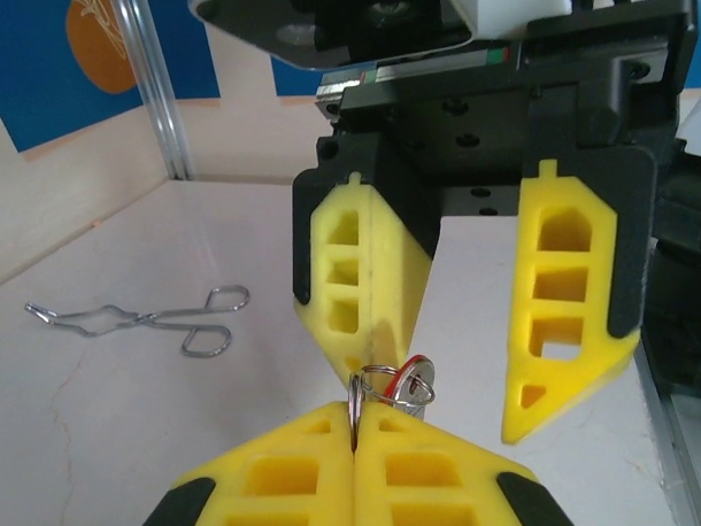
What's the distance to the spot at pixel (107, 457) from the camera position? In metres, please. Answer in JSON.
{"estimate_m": 0.335}
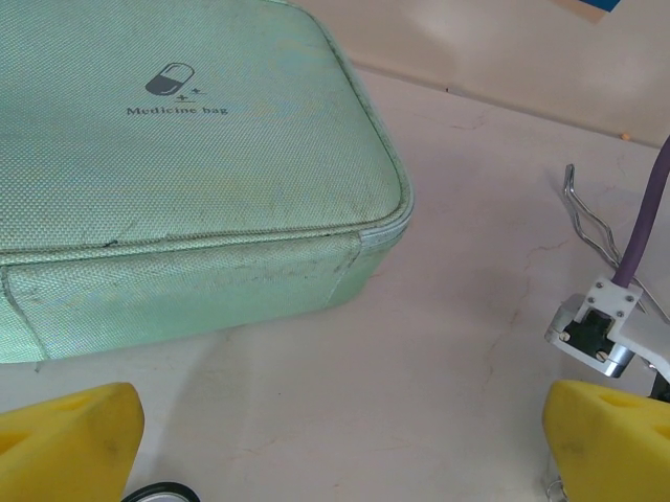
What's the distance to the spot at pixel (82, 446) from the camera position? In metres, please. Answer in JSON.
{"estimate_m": 0.075}
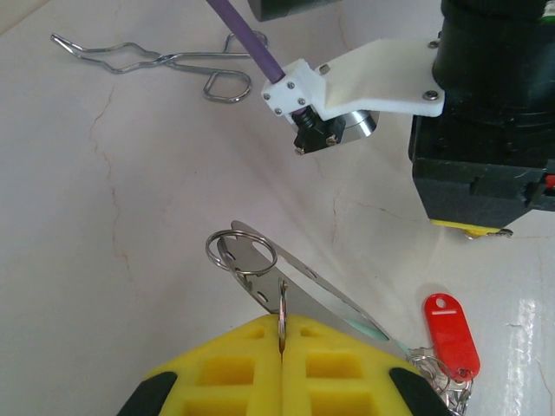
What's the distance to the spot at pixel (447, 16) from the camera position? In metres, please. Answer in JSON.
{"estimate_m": 0.118}
